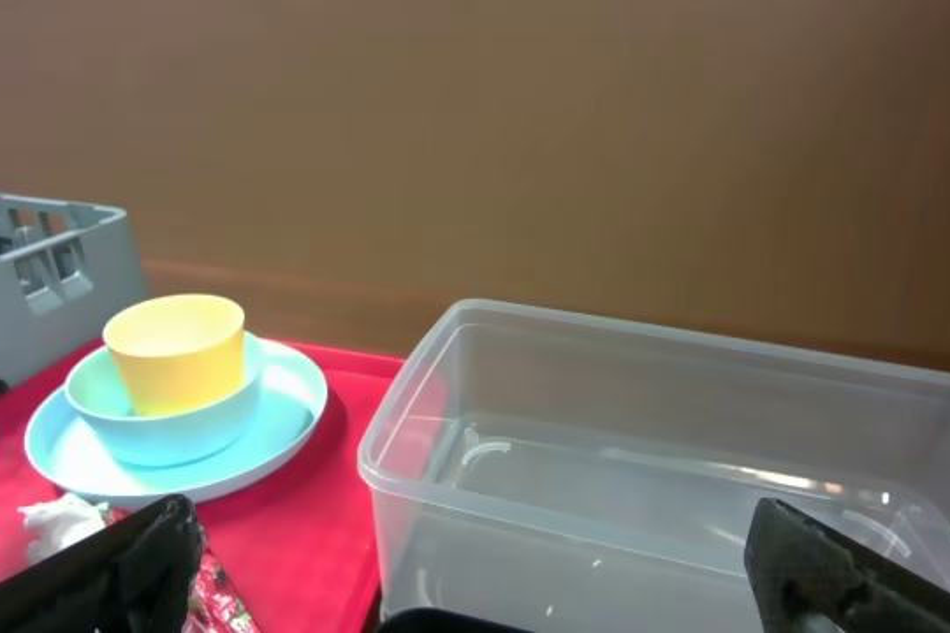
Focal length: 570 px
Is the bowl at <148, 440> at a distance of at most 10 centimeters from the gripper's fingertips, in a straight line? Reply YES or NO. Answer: NO
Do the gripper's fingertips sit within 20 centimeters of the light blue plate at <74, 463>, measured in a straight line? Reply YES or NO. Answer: NO
